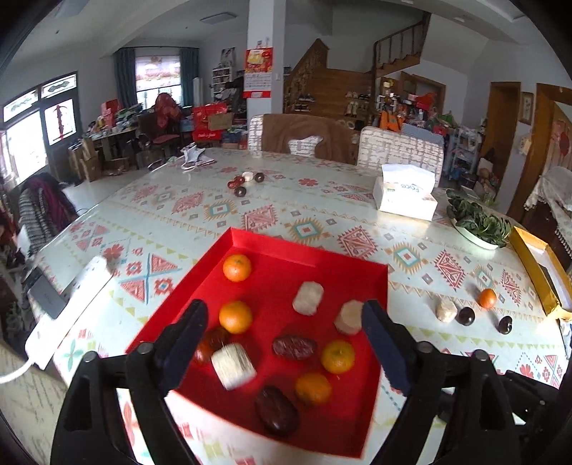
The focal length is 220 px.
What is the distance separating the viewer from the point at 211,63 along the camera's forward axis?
15.684ft

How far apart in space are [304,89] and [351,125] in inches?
51.21

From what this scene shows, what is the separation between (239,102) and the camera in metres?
2.326

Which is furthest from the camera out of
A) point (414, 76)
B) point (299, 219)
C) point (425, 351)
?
point (414, 76)

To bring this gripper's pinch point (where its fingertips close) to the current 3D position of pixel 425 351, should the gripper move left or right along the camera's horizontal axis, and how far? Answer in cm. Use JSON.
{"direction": "right", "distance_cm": 5.4}

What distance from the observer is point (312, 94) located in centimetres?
329.2

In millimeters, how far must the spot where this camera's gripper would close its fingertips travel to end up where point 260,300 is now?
137

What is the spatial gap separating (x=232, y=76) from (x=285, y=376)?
6.901 meters

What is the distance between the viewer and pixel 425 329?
22.2cm

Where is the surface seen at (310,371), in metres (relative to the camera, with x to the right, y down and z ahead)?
(0.025, 0.128, 0.188)

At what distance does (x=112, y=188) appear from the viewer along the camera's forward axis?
227.0cm

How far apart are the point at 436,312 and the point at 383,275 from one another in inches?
3.88

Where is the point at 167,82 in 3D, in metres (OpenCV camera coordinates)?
(-3.217, -4.321, 4.192)

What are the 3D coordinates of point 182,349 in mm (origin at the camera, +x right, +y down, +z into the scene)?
(-42, 44, 75)

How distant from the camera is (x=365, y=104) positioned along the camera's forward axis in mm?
2810

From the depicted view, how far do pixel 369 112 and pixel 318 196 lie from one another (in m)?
2.598

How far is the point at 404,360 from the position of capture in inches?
2.47

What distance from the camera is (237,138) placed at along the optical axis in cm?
238.1

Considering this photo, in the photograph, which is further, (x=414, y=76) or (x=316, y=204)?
(x=414, y=76)

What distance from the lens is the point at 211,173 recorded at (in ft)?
1.940

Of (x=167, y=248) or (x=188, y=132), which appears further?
(x=188, y=132)

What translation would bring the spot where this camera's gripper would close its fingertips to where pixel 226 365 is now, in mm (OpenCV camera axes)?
(-51, 73, 33)

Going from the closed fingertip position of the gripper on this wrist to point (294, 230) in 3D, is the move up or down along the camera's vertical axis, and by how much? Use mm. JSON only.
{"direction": "up", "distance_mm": 53}

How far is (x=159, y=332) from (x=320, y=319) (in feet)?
0.608

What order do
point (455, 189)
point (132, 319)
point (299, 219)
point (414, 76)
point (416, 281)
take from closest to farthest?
point (132, 319)
point (416, 281)
point (299, 219)
point (455, 189)
point (414, 76)

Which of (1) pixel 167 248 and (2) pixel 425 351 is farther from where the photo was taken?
(1) pixel 167 248

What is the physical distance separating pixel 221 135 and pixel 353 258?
262.7 centimetres
